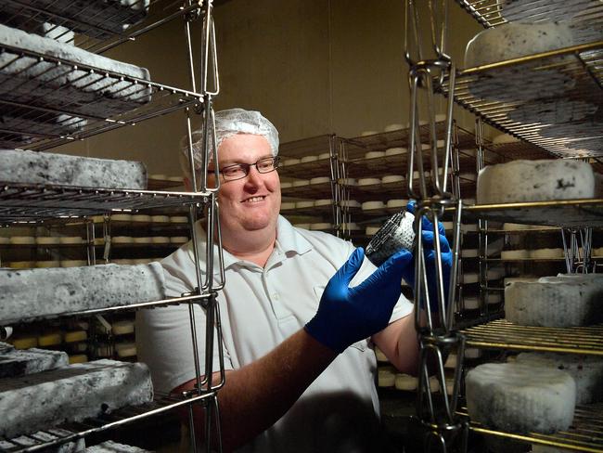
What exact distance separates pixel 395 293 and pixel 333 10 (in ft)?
13.2

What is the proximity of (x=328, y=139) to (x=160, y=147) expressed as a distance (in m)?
1.99

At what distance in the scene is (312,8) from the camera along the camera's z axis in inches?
191

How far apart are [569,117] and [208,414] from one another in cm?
91

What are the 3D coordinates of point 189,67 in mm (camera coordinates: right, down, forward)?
(-200, -284, 930)

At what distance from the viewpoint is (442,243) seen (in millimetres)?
1193

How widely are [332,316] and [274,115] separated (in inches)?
160

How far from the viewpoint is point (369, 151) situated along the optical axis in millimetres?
4258

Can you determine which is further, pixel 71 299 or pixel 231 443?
pixel 231 443

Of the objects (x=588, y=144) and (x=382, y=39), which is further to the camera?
(x=382, y=39)

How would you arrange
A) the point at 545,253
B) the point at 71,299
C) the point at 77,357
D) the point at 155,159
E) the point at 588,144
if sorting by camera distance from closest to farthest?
the point at 71,299
the point at 588,144
the point at 545,253
the point at 77,357
the point at 155,159

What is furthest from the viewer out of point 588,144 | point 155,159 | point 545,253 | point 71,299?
point 155,159

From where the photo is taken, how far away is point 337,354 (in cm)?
134

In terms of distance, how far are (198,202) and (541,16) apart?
28.1 inches

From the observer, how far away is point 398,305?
179 cm

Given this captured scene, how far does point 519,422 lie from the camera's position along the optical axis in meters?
0.80

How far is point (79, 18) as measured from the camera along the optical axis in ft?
2.90

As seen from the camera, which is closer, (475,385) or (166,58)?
(475,385)

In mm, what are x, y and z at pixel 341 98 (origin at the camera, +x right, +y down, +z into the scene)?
(360, -1138, 4645)

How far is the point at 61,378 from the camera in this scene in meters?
0.84

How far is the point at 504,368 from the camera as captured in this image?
96 centimetres

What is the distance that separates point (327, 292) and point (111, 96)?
69cm

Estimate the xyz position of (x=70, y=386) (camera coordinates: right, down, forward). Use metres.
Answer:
(-0.36, 0.25, 0.82)
